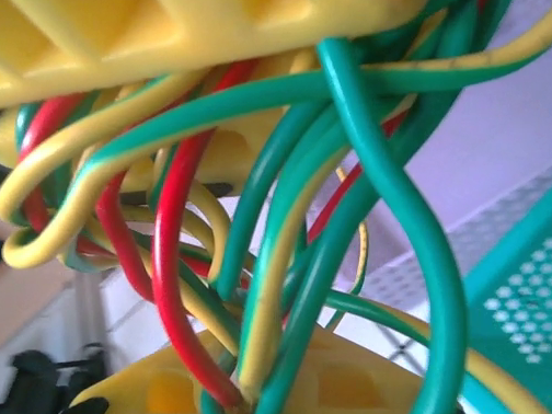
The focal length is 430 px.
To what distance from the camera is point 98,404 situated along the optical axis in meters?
0.06

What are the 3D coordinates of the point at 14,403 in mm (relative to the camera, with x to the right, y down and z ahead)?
(-257, 194, 414)

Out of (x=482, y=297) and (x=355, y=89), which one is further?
(x=482, y=297)

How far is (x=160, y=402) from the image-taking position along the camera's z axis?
72mm

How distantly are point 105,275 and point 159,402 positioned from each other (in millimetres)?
689

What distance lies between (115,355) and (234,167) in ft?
1.93

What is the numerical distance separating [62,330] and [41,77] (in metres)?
0.74

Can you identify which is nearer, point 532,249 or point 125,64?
point 125,64

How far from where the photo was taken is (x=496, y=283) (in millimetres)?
271

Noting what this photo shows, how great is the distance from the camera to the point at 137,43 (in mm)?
41

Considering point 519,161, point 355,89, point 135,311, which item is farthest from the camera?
point 135,311

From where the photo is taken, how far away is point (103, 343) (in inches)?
23.56

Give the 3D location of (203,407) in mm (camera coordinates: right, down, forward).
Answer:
(-10, 28, 61)

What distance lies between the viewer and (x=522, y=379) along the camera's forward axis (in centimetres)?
30.5

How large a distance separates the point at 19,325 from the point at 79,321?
0.592 feet

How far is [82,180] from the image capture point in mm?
50

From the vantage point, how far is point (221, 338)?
0.07 meters

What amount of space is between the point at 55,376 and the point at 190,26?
1.724 feet

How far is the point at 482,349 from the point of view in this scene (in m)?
0.28

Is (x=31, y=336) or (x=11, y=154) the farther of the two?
(x=31, y=336)

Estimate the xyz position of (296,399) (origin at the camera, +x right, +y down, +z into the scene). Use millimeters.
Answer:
(3, 28, 64)

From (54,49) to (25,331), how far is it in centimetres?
84.9

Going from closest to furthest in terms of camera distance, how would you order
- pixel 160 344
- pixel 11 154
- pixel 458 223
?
pixel 11 154
pixel 458 223
pixel 160 344
